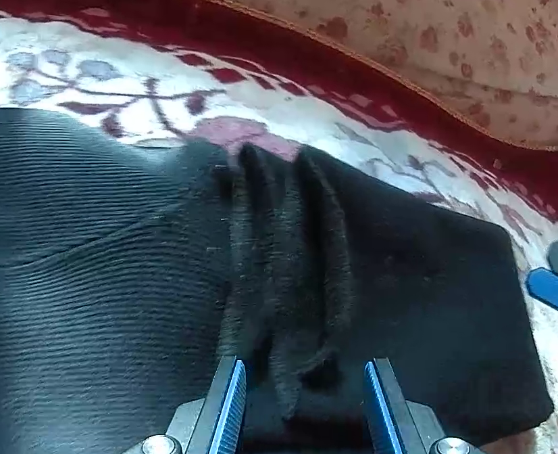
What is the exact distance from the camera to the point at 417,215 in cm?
18.7

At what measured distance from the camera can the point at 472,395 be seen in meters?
0.161

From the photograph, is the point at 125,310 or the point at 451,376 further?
the point at 451,376

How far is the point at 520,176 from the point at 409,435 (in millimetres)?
559

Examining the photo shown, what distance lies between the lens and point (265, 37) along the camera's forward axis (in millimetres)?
387

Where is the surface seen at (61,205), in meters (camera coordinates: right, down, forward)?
(-0.073, -0.009, 0.127)

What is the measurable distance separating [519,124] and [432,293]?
1.584 feet

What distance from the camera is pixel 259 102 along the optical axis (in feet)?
0.978

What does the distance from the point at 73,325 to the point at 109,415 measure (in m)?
0.029

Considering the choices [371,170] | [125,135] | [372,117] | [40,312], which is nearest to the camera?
[40,312]

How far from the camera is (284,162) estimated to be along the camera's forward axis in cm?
16.4

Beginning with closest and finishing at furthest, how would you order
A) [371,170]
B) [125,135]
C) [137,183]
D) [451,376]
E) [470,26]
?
[137,183] → [451,376] → [125,135] → [371,170] → [470,26]

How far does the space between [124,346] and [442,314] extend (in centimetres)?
13.6

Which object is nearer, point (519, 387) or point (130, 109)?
point (519, 387)

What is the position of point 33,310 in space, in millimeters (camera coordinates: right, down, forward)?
(-75, 23, 109)

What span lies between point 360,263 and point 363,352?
0.035 m

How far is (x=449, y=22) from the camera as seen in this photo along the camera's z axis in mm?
437

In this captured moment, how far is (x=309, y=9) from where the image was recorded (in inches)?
15.60

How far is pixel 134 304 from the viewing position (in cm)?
12.3

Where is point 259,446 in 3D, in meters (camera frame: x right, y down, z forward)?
(-0.007, 0.070, 0.120)

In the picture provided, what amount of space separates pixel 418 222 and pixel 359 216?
38mm

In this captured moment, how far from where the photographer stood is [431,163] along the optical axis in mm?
342

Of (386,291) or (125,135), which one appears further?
(125,135)
